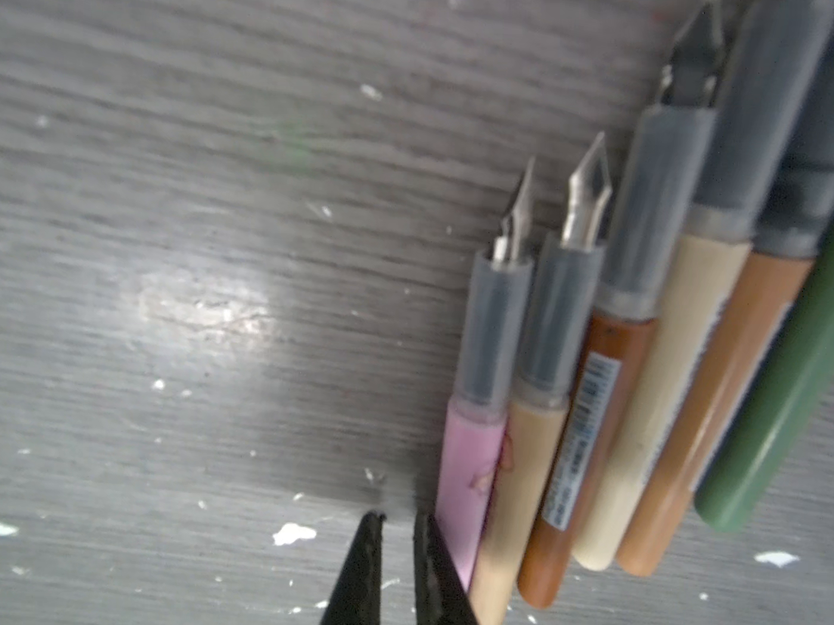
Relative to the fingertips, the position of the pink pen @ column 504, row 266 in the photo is higher.
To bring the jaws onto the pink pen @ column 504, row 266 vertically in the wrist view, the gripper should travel 63 millimetres up.
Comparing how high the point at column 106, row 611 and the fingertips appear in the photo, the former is lower.
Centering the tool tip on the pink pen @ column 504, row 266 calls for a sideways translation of 18 millimetres to the right.
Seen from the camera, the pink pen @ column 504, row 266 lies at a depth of 67 millimetres.
